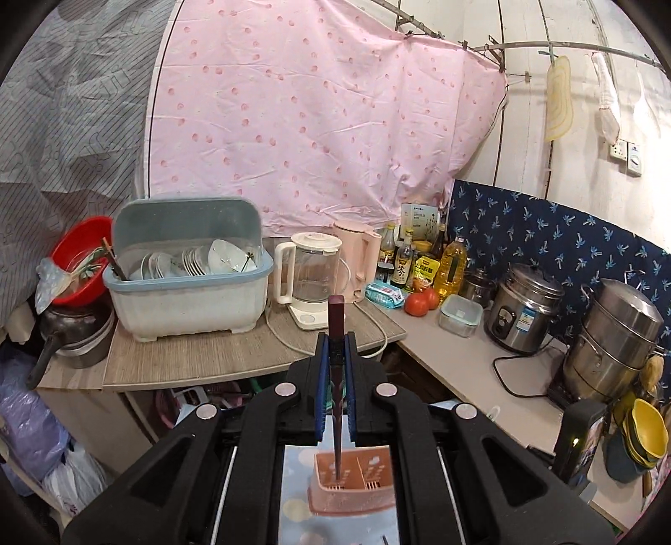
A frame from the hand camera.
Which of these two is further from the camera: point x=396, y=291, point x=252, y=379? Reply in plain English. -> Measured from the camera, the farther of point x=396, y=291 and point x=252, y=379 is point x=396, y=291.
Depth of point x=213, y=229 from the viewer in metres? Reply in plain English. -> The camera sees point x=213, y=229 at a depth of 0.647 m.
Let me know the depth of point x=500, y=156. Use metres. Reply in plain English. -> The range from the camera to point x=500, y=156 is 0.976 m.
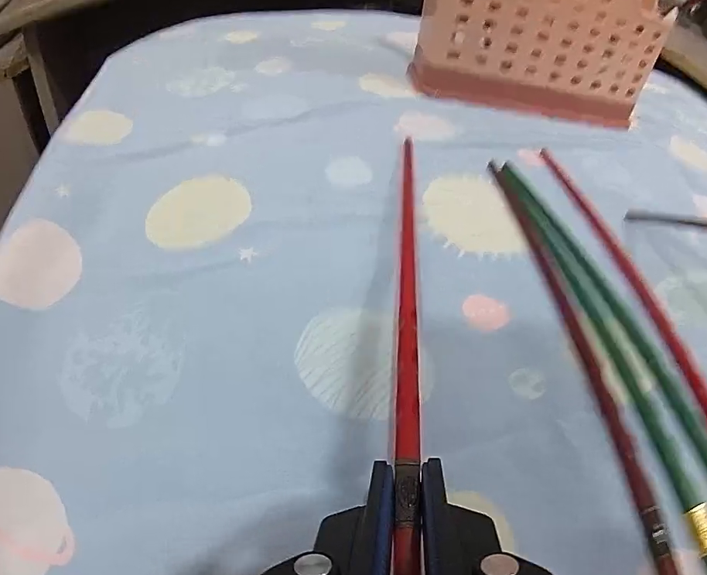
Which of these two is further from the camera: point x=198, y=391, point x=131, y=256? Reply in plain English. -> Measured from the camera, the farther of point x=198, y=391 and point x=131, y=256 is point x=131, y=256.
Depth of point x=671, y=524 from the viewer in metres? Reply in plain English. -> The camera sees point x=671, y=524 at a depth of 0.128 m.
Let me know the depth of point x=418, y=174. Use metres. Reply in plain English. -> The range from the camera to point x=418, y=174 is 0.247 m.
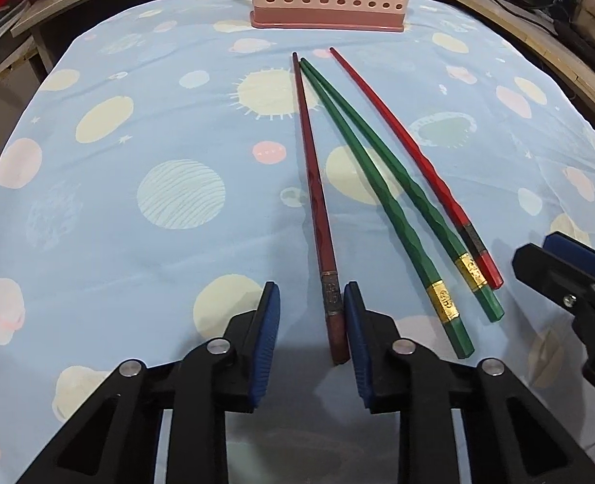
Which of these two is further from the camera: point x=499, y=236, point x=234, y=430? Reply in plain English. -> Measured from the camera, the farther of point x=499, y=236 and point x=234, y=430 is point x=499, y=236.
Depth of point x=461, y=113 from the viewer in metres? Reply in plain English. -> The camera sees point x=461, y=113 at a depth of 0.200 m.
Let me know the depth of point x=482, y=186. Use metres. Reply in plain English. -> The range from the camera to point x=482, y=186 is 0.165 m.
